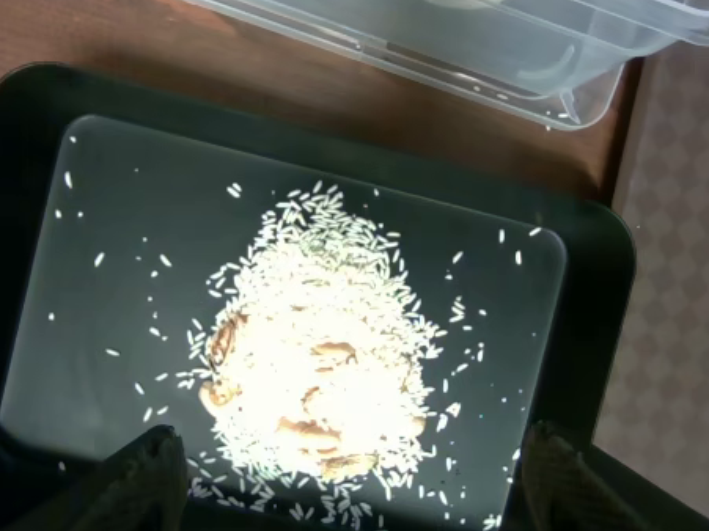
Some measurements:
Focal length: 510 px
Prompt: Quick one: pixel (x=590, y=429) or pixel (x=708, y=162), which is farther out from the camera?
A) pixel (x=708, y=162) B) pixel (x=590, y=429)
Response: A)

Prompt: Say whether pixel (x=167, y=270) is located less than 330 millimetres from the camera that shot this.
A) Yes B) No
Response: A)

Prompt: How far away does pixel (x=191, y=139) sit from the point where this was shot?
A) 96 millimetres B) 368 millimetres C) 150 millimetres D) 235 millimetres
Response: D)

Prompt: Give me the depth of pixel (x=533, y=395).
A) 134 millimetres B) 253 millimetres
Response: B)

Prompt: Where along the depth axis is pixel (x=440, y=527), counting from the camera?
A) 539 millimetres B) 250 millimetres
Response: B)

